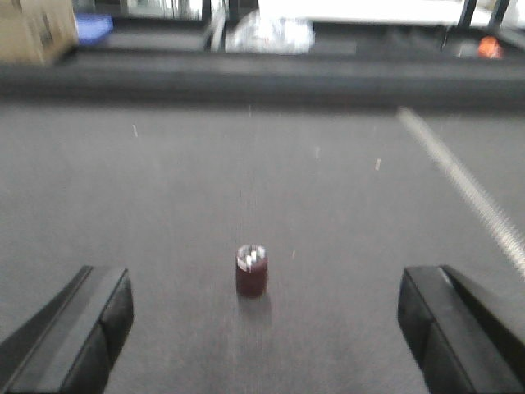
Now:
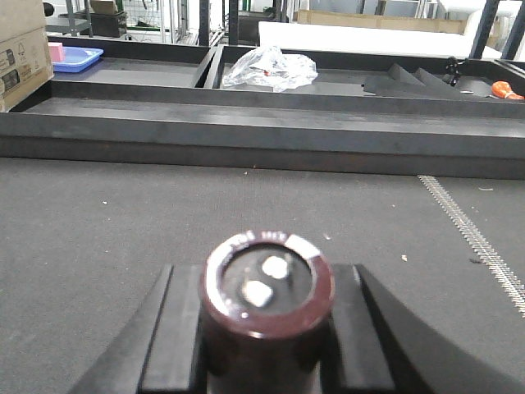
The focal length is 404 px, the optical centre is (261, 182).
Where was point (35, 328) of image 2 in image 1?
[97, 204]
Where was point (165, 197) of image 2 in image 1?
[184, 127]
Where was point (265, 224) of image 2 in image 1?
[267, 144]
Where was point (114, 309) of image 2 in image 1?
[153, 193]
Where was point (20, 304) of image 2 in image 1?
[83, 191]
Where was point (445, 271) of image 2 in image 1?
[410, 171]
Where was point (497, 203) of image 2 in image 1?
[462, 128]
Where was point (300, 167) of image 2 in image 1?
[296, 105]
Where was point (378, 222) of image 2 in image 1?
[359, 141]
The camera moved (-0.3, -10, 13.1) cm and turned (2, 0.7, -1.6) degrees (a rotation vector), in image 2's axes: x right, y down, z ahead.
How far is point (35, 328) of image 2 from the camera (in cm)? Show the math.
In image 1: (97, 204)
Lens distortion: small
Without the rotation = (97, 204) rotated by (-2, -0.7, 1.6) degrees = (90, 214)
Disparity in y = 214 - 328 = -114 px
Pixels from centre = 214 - 182 = 32 px
Depth = (focal length · move down - pixels from centre · move ahead) / disparity = (404 · (-10) - 32 · 13.1) / (-114) = (-4040 - 419.2) / (-114) = -4459.2 / (-114) = 39.1 cm
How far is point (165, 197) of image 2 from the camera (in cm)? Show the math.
In image 1: (184, 127)
Lens distortion: small
Without the rotation = (184, 127) rotated by (-2, -0.7, 1.6) degrees = (181, 139)
Disparity in y = 139 - 197 = -58 px
Pixels from centre = 139 - 182 = -43 px
Depth = (focal length · move down - pixels from centre · move ahead) / disparity = (404 · (-10) - (-43) · 13.1) / (-58) = (-4040 - (-563.3)) / (-58) = -3476.7 / (-58) = 59.9 cm
